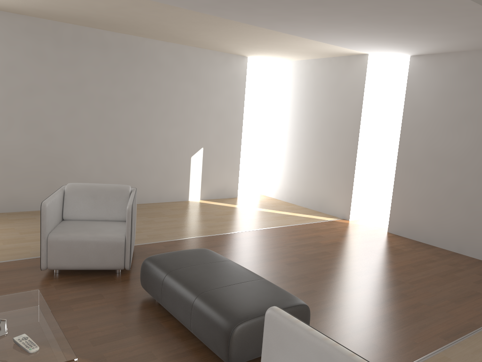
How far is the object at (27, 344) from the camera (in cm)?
205.6
